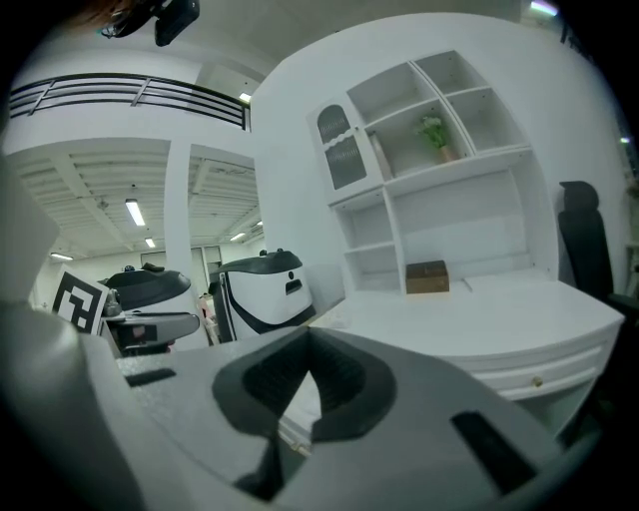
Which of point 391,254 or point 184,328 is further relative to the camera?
point 391,254

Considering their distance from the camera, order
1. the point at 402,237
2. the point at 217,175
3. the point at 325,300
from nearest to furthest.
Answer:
the point at 402,237
the point at 325,300
the point at 217,175

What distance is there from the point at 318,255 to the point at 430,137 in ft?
3.305

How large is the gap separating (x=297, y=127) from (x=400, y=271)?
4.626ft

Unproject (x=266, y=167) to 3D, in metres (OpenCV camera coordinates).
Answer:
(-0.524, -0.935, 1.422)

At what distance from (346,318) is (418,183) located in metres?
0.675

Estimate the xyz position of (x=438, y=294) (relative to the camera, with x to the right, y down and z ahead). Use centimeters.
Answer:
(51.1, 16.4, 51.5)

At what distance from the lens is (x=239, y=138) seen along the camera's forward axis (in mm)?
1399

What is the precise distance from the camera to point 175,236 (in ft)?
3.038

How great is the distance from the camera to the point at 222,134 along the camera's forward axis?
1.239 m

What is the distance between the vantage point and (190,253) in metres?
1.003

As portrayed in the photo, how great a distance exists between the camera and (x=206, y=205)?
258.9 cm

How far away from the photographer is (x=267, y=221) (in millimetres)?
1502

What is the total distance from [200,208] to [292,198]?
2.630 meters

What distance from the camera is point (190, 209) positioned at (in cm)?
240.9

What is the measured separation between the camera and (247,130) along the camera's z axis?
1604 mm

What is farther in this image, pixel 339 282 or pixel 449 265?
pixel 339 282

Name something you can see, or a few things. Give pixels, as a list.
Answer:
- desk (470, 319)
